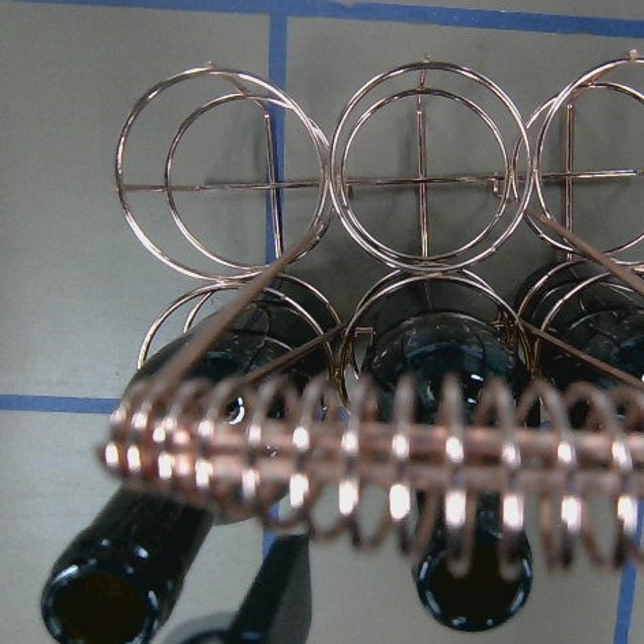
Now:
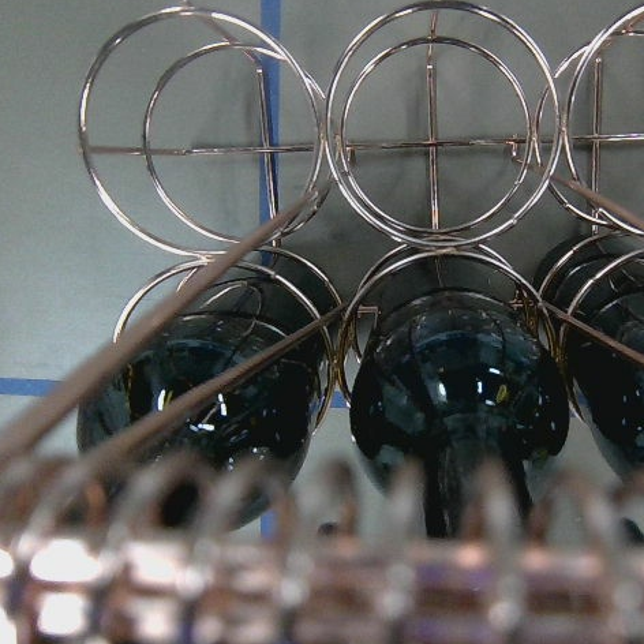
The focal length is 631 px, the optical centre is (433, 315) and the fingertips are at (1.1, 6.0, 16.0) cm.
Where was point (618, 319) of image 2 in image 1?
[586, 334]
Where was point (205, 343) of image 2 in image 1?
[225, 354]
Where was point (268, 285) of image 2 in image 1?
[274, 307]
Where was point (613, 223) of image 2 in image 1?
[582, 251]
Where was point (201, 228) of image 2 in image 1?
[214, 256]
